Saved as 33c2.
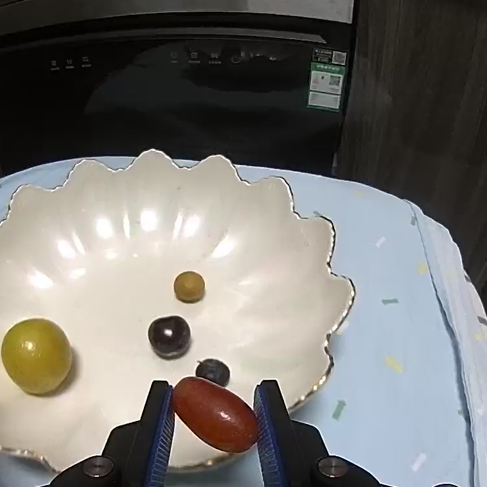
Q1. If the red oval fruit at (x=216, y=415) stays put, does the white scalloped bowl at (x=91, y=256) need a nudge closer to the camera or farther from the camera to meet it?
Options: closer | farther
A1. closer

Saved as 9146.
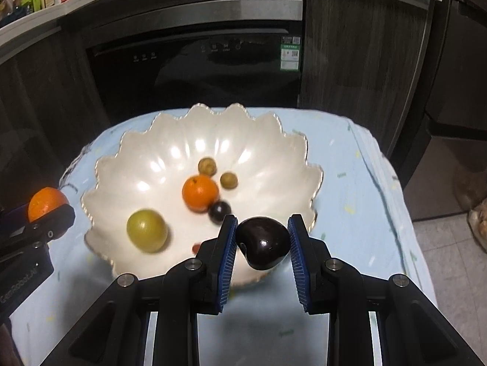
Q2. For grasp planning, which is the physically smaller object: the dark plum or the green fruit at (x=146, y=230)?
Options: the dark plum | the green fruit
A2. the dark plum

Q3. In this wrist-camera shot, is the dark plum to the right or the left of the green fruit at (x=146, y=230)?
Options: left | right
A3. right

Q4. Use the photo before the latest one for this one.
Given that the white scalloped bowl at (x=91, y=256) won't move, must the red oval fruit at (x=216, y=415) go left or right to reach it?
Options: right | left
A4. left

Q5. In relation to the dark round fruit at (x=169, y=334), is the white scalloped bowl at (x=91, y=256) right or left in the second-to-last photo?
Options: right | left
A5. left

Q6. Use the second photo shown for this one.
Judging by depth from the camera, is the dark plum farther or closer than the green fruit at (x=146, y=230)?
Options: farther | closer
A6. closer

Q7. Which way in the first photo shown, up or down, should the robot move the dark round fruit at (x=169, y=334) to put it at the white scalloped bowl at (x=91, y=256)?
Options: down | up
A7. up

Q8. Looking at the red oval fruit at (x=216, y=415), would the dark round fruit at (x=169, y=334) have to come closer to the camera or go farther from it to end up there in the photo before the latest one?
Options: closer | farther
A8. closer

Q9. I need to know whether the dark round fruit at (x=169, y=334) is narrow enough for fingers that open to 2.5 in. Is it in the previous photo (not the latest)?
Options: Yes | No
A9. Yes

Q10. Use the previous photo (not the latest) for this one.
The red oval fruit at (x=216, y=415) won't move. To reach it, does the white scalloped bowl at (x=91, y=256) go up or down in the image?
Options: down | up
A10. down

